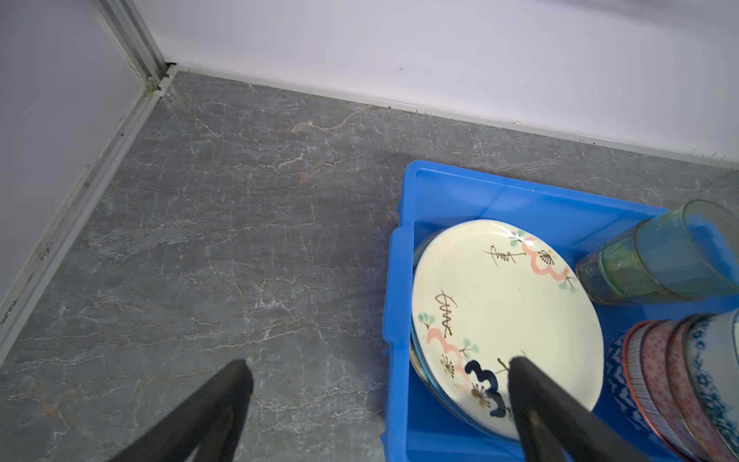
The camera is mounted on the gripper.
**How much distance separates the camera from point (122, 276) in mm? Just the number.**
275

**Depth reading at point (478, 59) in mm? Just the number.**
408

**Would you say point (637, 382) sits under 390 millimetres away from the camera? Write 1 for yes and 0 for no.**
1

**Report the depth value at point (124, 111). Use mm. Just the number.**
392

**Please estimate how far point (637, 382) lies from point (650, 105). Use mm. Just the number.**
463

**What's the as-the-crow-flies distance from point (476, 179) to point (341, 353) in mm? Just the number.**
221

**What's the depth of point (476, 179) in this frame in mm? Just the number.**
272

